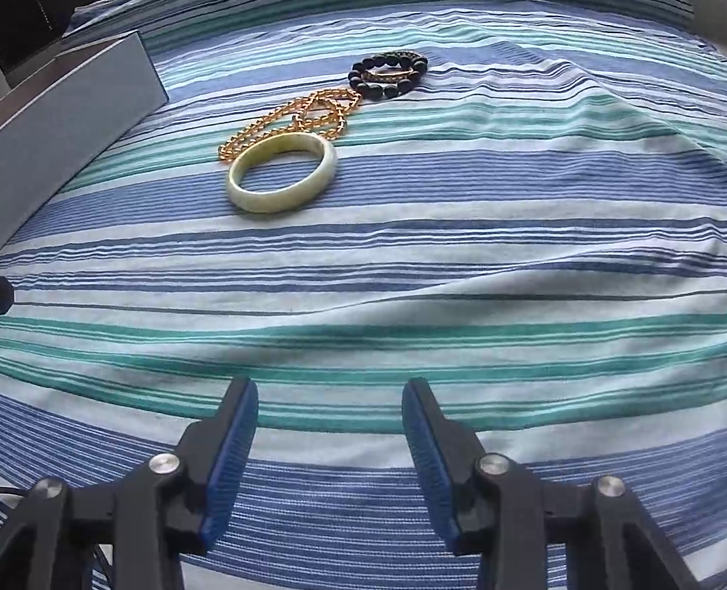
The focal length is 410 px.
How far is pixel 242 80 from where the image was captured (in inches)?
15.25

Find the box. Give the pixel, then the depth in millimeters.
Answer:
(24, 172), 284 millimeters

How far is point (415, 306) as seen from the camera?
0.184m

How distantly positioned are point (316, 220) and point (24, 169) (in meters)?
0.320

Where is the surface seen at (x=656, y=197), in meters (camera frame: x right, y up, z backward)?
(0.191, 0.059, -0.206)

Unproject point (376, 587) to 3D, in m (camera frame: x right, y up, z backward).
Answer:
(0.007, -0.106, -0.119)

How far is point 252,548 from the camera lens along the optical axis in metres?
0.132

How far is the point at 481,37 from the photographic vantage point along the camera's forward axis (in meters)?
0.371

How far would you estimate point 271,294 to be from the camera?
0.206 metres

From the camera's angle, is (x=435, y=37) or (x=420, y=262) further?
(x=435, y=37)

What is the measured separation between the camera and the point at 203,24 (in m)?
0.539

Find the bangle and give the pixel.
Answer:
(283, 182)

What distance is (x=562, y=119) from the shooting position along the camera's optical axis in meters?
0.265

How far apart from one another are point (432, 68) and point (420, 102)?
7.0cm

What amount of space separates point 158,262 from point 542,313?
0.223m

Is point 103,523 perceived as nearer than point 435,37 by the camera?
Yes

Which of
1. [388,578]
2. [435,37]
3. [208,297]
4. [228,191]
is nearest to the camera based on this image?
[388,578]

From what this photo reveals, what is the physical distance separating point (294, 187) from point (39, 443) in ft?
0.723

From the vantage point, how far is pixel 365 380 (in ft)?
0.562
